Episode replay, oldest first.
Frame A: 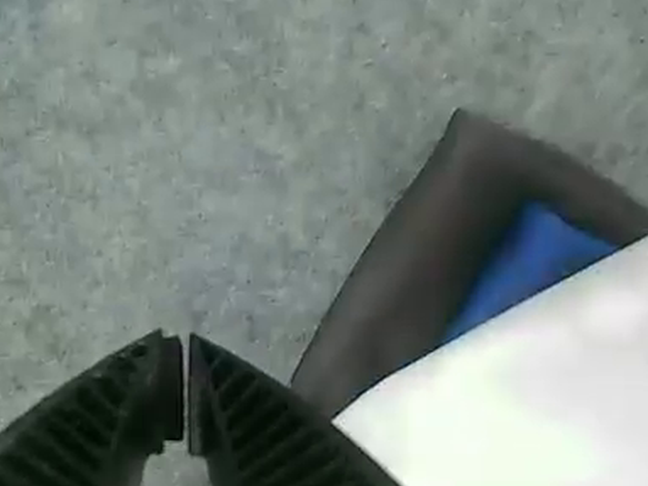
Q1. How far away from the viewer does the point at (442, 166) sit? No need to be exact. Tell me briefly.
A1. Roughly 209 mm.

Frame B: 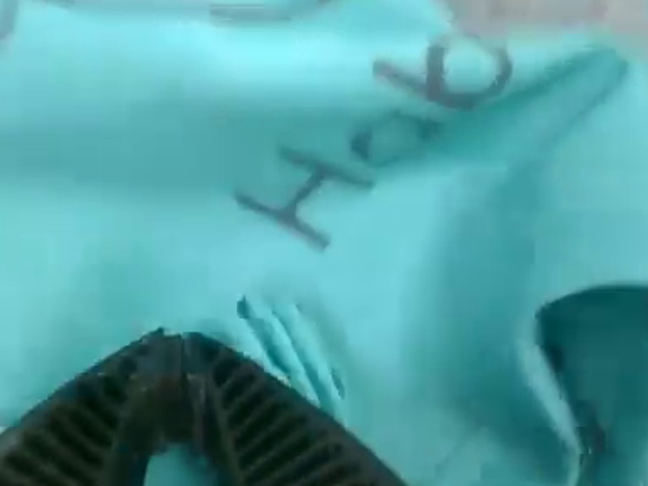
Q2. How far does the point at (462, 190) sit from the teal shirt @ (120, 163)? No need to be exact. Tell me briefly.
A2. That's roughly 62 mm.

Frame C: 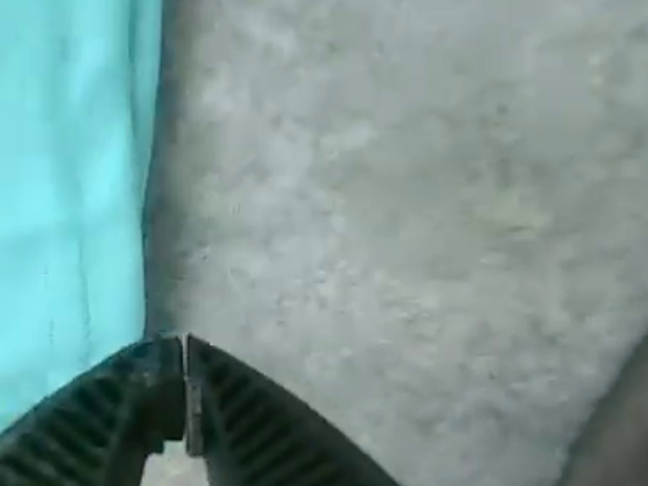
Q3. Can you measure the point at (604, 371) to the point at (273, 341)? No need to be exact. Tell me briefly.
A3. Around 73 mm, point to point.

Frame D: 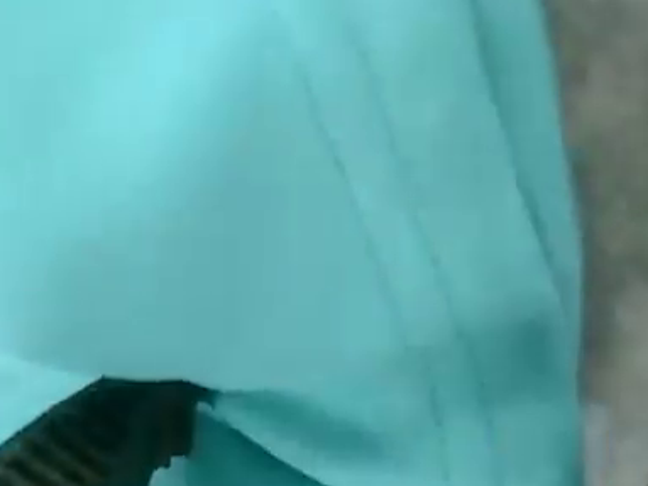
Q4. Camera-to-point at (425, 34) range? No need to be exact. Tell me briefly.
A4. 92 mm from the camera.

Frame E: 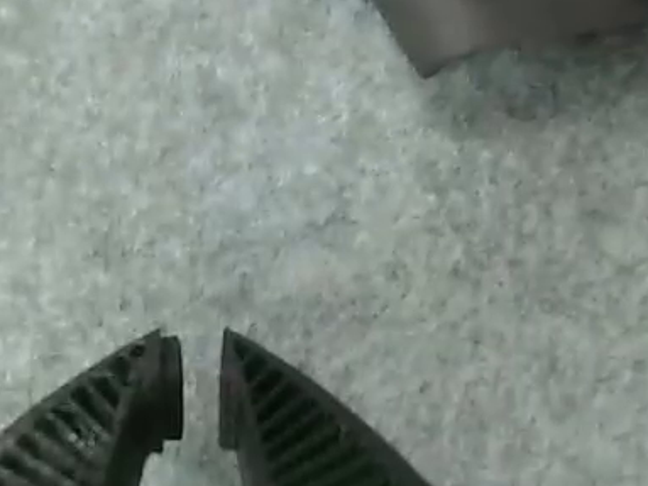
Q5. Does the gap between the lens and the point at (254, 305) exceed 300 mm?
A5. nope

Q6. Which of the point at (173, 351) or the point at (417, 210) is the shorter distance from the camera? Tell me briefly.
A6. Pretty sure it's the point at (173, 351).

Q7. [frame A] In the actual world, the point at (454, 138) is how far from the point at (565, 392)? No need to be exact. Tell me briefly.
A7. They're about 69 mm apart.

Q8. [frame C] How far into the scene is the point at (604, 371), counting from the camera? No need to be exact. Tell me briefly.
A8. Close to 178 mm.

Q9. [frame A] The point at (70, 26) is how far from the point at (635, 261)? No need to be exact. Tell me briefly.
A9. Close to 152 mm.

